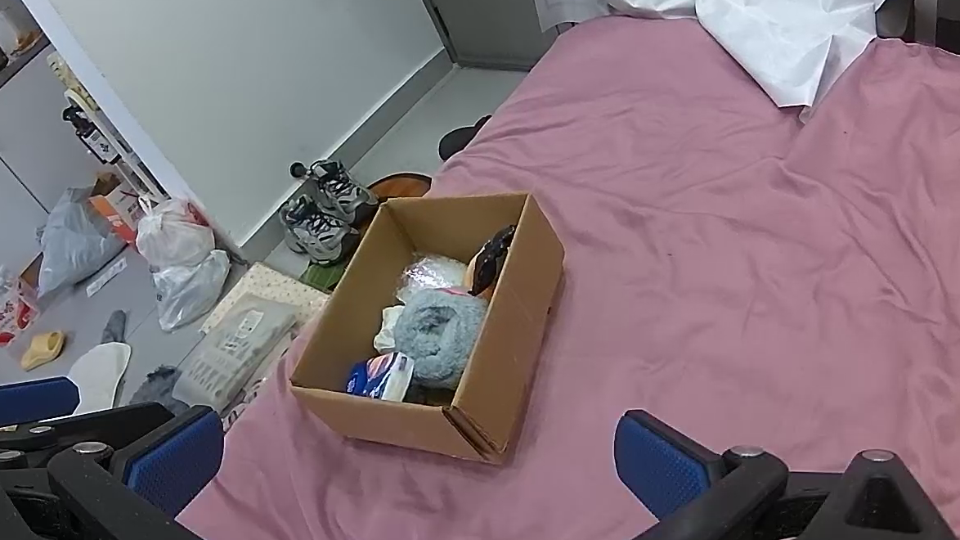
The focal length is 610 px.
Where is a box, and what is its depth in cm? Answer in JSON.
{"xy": [479, 425], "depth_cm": 40.5}
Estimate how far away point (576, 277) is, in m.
0.529
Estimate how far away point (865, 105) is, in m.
0.484
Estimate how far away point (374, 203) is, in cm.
152.8
